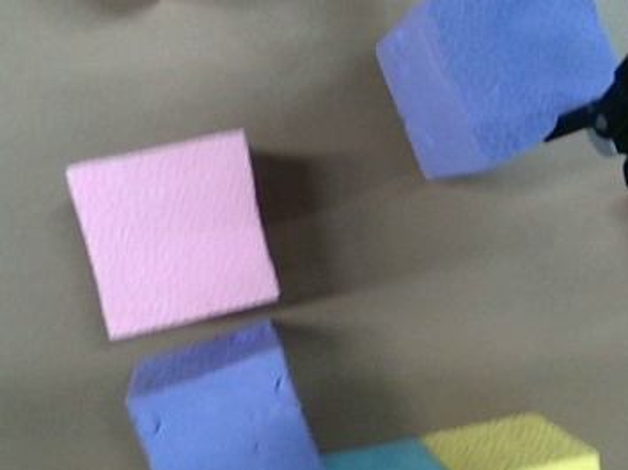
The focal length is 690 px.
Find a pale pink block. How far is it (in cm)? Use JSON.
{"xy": [167, 213], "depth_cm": 23.2}
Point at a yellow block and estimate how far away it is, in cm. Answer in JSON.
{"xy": [517, 465], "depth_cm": 27.8}
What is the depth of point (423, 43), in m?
0.23
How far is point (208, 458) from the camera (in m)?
0.25
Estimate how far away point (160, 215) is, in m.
0.23
